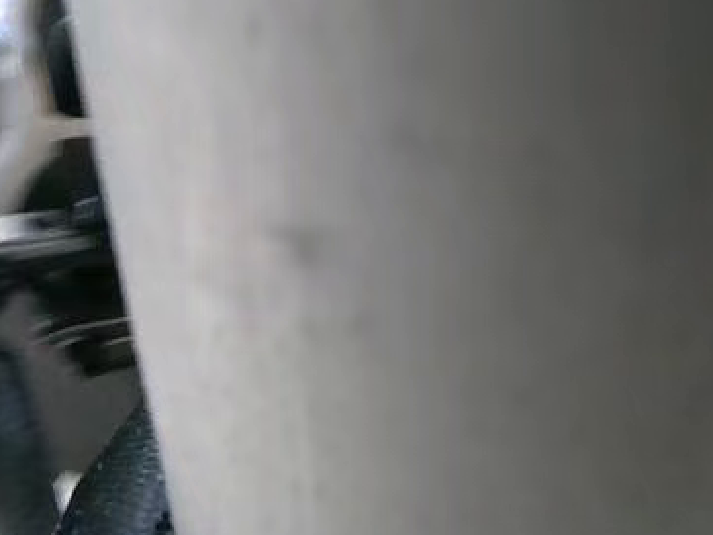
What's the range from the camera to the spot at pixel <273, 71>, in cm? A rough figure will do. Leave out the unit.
5
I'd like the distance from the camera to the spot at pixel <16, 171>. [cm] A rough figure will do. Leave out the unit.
17
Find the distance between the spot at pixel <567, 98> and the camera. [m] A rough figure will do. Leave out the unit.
0.04
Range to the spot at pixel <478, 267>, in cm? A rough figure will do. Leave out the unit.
5
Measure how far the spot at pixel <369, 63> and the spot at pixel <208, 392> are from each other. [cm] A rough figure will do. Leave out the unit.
3
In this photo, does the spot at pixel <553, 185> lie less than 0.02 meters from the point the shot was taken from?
No
